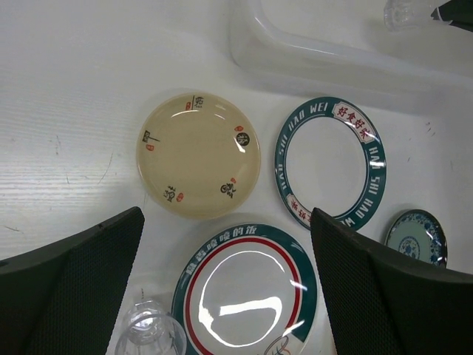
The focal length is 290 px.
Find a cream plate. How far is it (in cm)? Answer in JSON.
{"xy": [199, 159], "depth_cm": 35.8}
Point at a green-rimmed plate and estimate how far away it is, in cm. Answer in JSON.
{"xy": [329, 162], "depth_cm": 43.5}
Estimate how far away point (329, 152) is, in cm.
43.6
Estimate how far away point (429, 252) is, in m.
0.508
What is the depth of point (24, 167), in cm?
29.0
